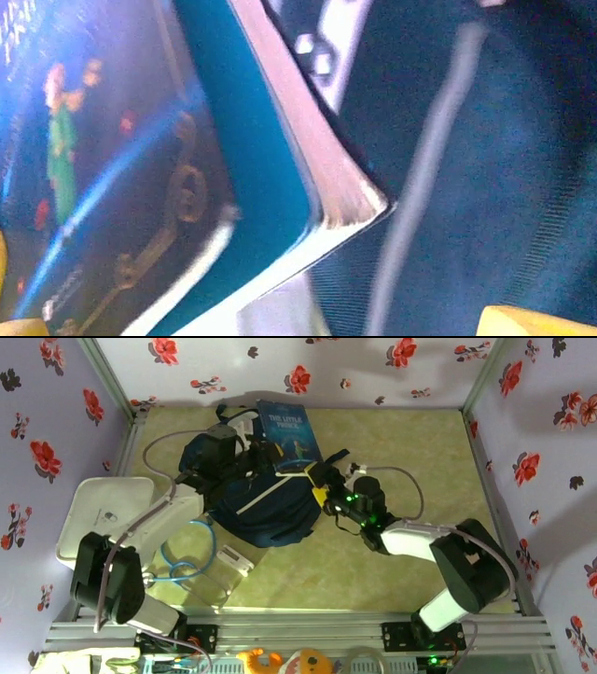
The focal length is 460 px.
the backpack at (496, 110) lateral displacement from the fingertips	8.0 centimetres to the right
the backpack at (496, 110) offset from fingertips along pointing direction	7.6 centimetres
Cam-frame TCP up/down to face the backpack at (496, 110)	up
